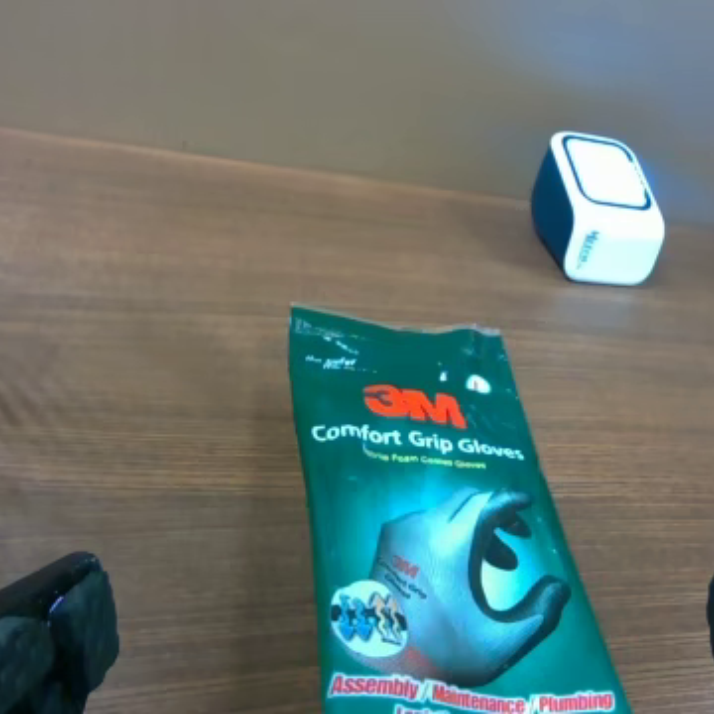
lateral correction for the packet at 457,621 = right
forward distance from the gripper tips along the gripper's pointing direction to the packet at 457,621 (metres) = 0.11
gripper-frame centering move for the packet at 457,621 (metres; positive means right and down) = 0.01, 0.13
